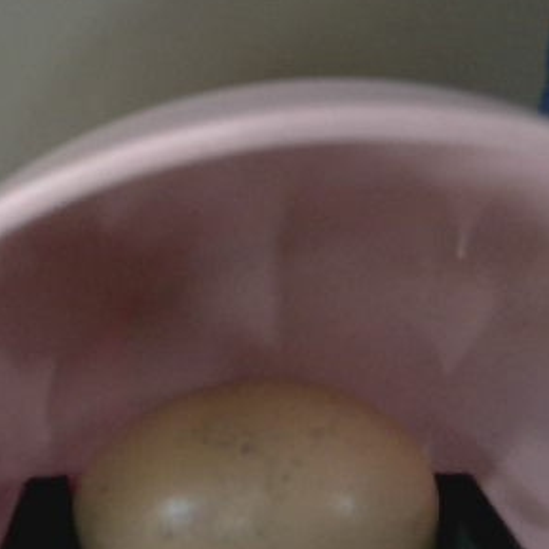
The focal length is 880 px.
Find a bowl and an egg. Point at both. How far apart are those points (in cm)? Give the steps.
Bowl: pixel (517, 282), depth ≈ 13.1 cm
Egg: pixel (255, 523), depth ≈ 12.9 cm
Difference in the image plane ≈ 5.3 cm
Depth difference = 13.1 - 12.9 = 0.2 cm
Distance = √(difference in the image plane² + depth difference²) = √(5.3² + 0.2²) = 5.3 cm
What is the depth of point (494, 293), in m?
0.14
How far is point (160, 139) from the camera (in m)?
0.08
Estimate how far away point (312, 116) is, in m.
0.08
